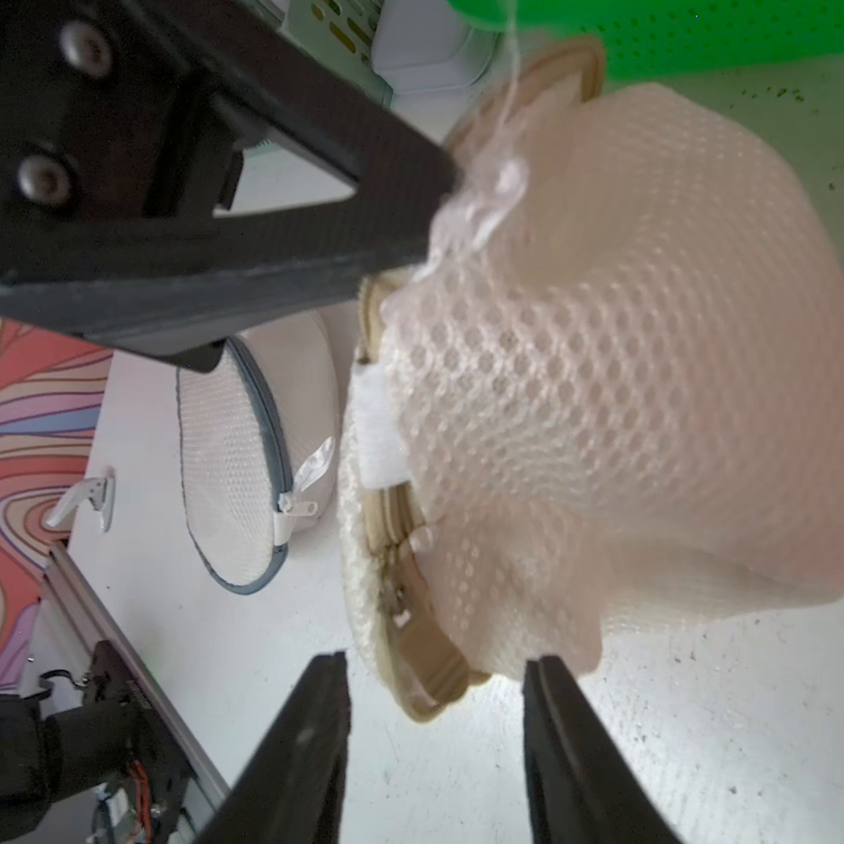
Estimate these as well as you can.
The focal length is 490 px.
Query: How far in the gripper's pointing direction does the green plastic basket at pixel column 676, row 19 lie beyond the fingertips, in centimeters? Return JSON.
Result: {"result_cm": 17.3}
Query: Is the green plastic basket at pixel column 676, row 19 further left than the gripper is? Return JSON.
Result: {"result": false}
